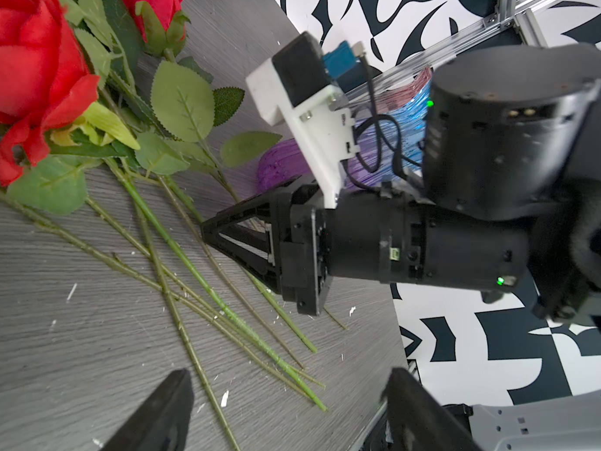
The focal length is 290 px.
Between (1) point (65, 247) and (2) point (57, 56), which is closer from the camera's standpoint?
(2) point (57, 56)

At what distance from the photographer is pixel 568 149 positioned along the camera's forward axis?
0.125 meters

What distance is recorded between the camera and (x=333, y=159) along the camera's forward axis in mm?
183

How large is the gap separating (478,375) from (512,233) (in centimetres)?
70.1

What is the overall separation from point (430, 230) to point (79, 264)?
20.5 cm

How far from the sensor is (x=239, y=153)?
273mm

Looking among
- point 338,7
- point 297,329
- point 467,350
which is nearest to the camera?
point 297,329

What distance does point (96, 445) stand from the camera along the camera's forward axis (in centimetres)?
15.6

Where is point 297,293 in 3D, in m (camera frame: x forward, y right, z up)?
(0.178, -0.002, -0.038)

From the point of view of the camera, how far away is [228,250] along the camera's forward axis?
21.6cm

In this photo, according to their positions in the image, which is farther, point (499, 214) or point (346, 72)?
point (346, 72)

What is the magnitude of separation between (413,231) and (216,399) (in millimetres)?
189

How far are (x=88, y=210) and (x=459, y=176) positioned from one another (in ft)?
0.699

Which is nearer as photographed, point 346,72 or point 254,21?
point 346,72

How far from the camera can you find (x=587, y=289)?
14.6cm

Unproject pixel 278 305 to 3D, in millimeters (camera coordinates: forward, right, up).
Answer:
(326, -25, -82)

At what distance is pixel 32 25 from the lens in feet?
0.345

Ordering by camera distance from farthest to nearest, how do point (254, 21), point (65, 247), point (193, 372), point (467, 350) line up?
point (467, 350) → point (254, 21) → point (193, 372) → point (65, 247)

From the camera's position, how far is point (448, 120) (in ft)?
0.413

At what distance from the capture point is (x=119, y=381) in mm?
173

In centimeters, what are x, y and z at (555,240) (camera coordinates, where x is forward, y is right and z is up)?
(15.8, 13.1, -0.7)

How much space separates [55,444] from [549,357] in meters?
0.834

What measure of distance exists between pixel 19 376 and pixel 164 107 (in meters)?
0.173
